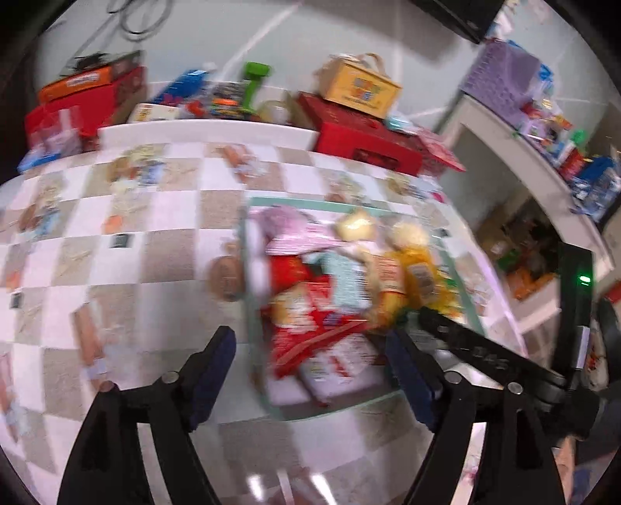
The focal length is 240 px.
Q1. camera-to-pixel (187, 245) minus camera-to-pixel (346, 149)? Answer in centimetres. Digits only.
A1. -26.2

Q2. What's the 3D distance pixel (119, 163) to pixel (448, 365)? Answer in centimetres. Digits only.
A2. 52.4

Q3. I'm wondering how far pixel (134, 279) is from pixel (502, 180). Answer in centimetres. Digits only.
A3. 184.0

